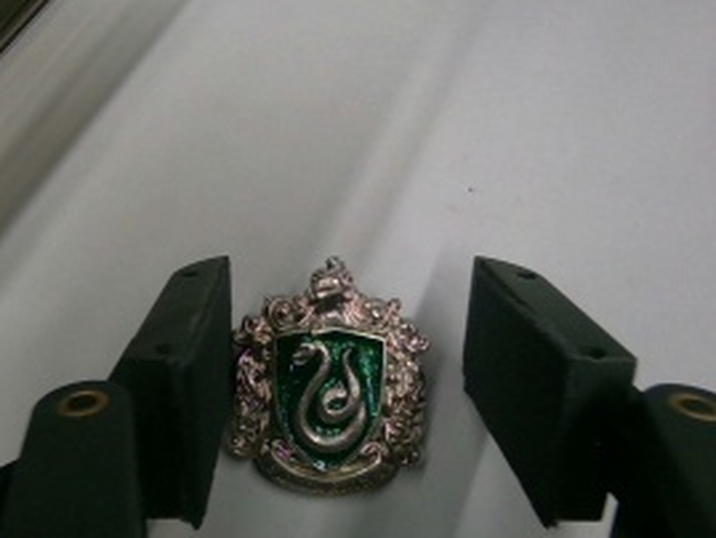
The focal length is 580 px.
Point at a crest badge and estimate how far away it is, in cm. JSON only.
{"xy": [331, 392], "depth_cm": 9.9}
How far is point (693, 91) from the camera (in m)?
0.142
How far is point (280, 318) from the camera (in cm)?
10.2
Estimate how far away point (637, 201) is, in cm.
12.8
